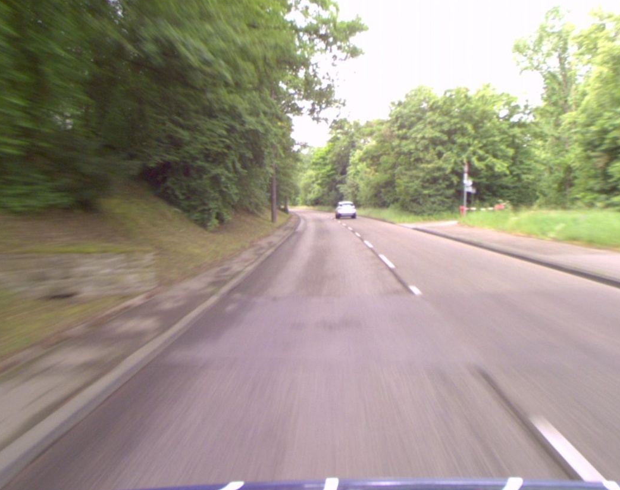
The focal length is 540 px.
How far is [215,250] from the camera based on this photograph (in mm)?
16141

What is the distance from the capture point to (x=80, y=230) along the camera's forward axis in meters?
11.4

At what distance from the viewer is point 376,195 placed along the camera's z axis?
56395 mm

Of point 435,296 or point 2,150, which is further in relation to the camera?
point 435,296

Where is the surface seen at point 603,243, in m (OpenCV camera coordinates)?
(8.54, -0.06, 15.37)

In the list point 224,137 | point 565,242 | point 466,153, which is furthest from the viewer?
point 466,153

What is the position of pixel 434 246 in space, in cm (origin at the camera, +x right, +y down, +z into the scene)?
(473, 4, 2019)

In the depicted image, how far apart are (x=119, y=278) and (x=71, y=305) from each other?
0.87 meters

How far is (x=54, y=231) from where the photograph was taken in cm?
1034

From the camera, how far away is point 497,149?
1493 inches

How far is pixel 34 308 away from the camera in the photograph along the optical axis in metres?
7.83

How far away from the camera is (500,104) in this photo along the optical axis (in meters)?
39.1

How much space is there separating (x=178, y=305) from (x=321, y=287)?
314 centimetres

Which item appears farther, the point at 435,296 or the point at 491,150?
the point at 491,150

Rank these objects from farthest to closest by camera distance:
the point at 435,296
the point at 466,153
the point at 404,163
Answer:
the point at 404,163, the point at 466,153, the point at 435,296

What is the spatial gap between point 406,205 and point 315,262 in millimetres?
33042

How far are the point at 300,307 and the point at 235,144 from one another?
39.1 ft

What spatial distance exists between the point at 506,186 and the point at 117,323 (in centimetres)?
3751

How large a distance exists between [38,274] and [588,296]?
877 cm

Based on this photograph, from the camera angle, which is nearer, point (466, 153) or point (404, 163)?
point (466, 153)

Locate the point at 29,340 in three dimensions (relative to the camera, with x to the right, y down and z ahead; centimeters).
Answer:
(-312, 105, 630)

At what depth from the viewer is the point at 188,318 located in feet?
26.1

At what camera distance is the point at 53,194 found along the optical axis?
10.3 metres
